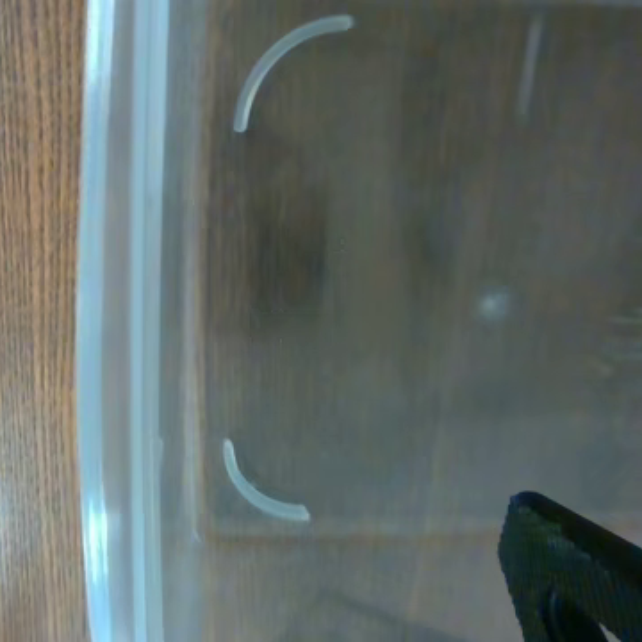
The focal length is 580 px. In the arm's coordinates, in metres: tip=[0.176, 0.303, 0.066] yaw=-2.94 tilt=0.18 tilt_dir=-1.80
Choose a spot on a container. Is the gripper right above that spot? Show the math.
Container: pixel (441, 214)
Spot straight below the gripper: (211, 360)
Offset right in the image: about 0.065 m
Offset up in the image: about 0.042 m
Image right, in the arm's axes = (cos(yaw), sin(yaw)) = (cos(-2.94), sin(-2.94)) = (-0.980, -0.200)
Image up, in the arm's axes = (-sin(yaw), cos(yaw)) = (0.200, -0.980)
Move = offset right * image right + offset up * image up = 0.065 * (-0.980, -0.200) + 0.042 * (0.200, -0.980) = (-0.055, -0.054) m
New position = tip + move = (0.176, 0.303) + (-0.055, -0.054) = (0.121, 0.249) m
Distance to move = sqrt((-0.055)^2 + (-0.054)^2) = 0.077 m
Lined up (within 0.02 m)? 0.077 >= 0.02, so no
